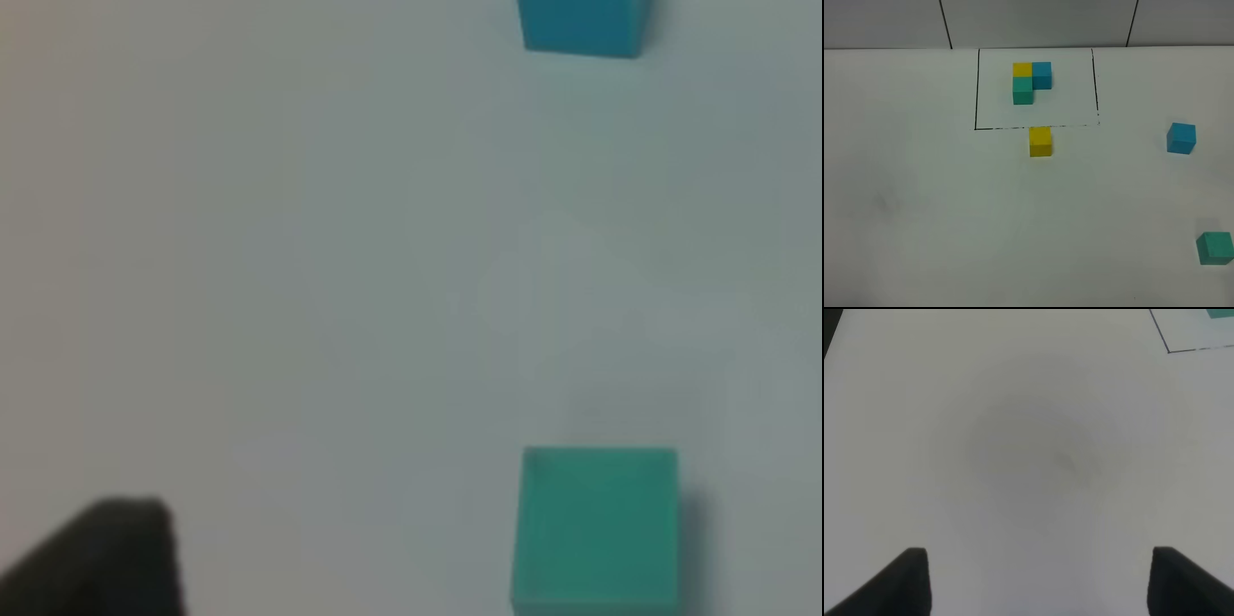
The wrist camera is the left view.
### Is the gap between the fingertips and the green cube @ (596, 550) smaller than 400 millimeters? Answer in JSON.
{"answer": true}

